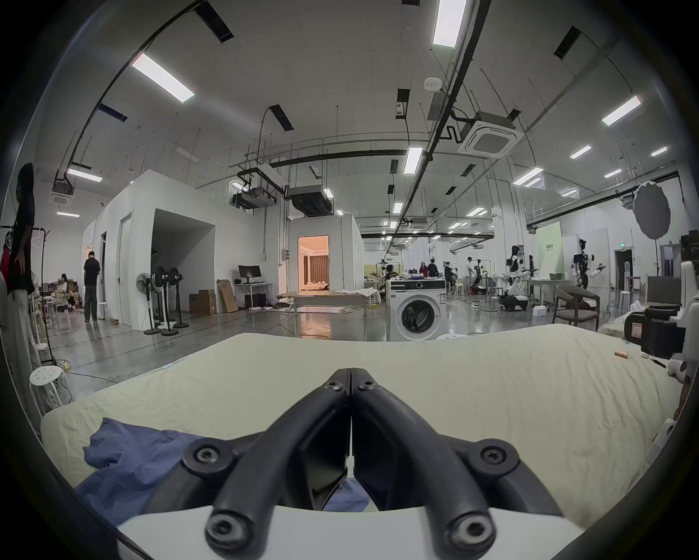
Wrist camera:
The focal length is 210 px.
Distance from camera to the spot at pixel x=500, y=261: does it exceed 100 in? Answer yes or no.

yes

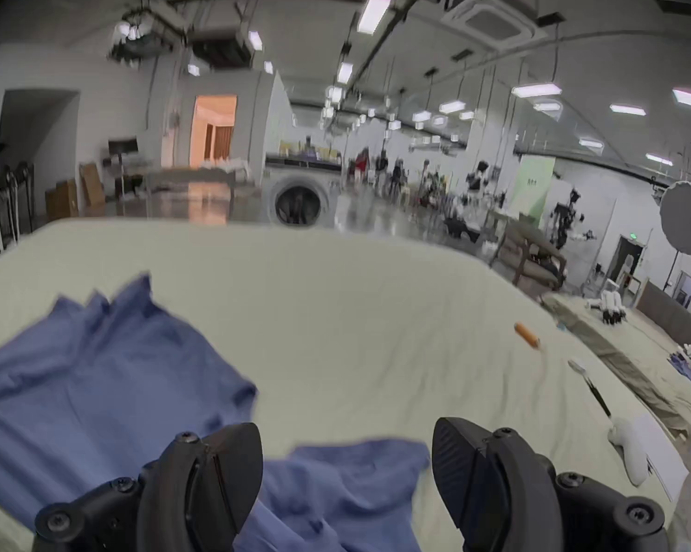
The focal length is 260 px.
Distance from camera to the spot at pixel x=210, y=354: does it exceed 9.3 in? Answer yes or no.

yes

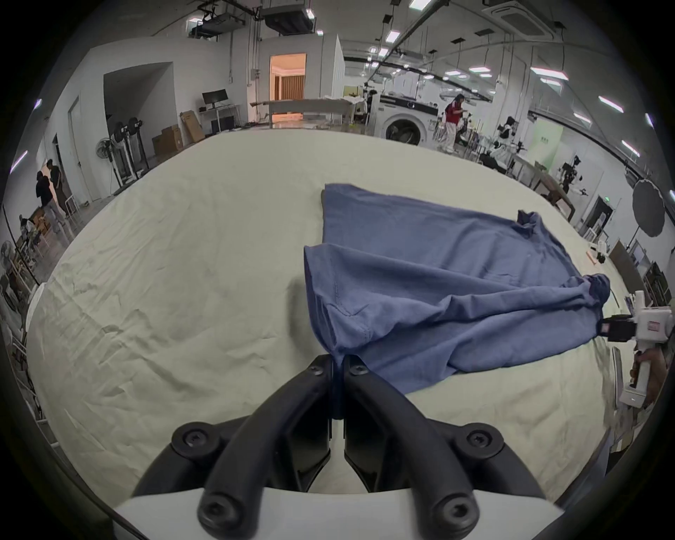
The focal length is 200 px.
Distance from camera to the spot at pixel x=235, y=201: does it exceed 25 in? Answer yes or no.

no

